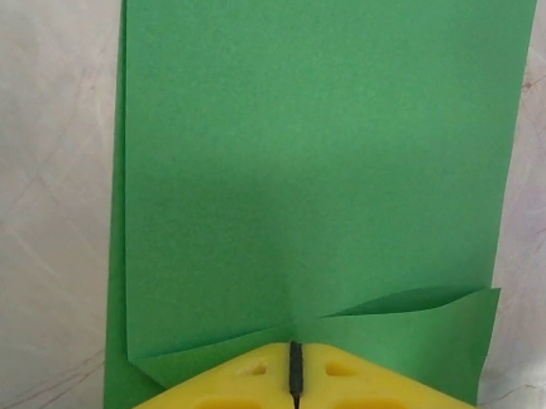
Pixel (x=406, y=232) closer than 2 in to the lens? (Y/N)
N
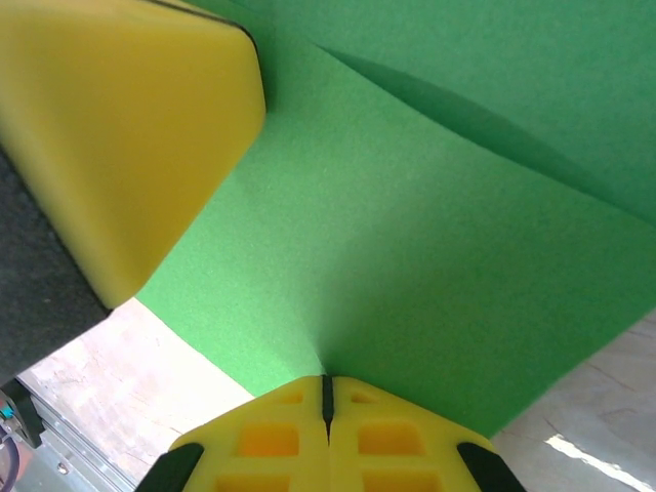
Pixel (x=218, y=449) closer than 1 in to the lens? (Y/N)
N
